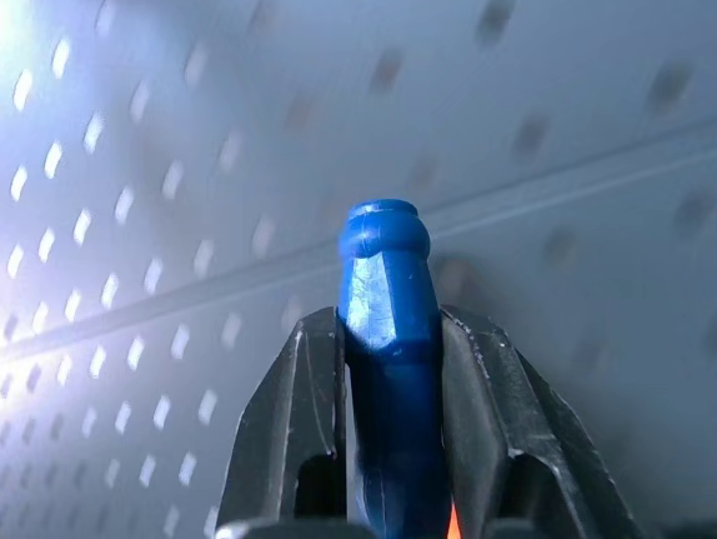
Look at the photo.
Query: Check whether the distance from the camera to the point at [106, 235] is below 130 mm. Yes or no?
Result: no
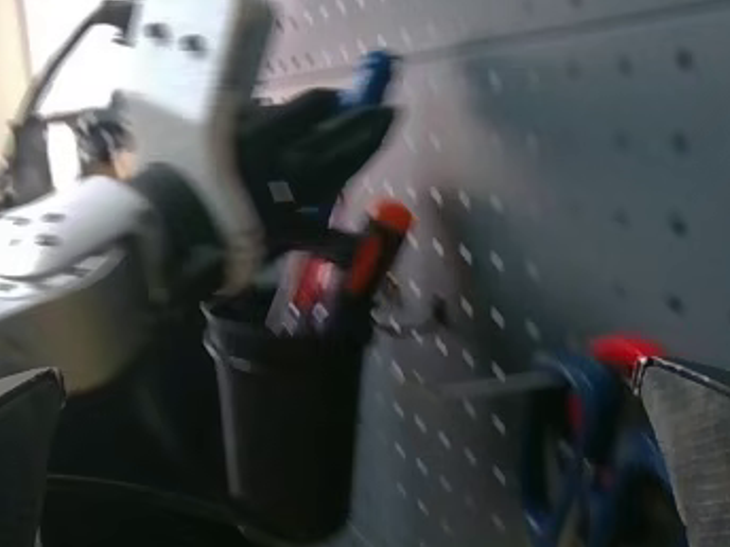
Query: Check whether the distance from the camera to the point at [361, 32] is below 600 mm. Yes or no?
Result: yes
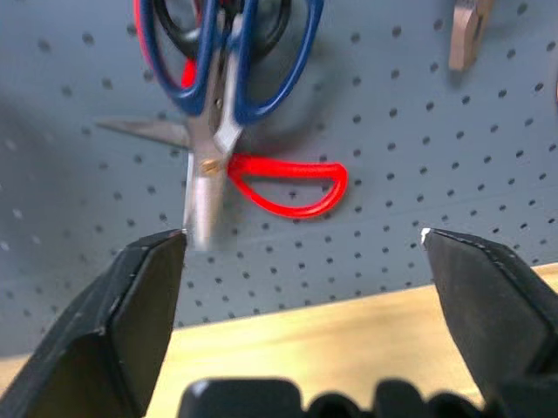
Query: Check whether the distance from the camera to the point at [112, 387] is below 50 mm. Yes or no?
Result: no
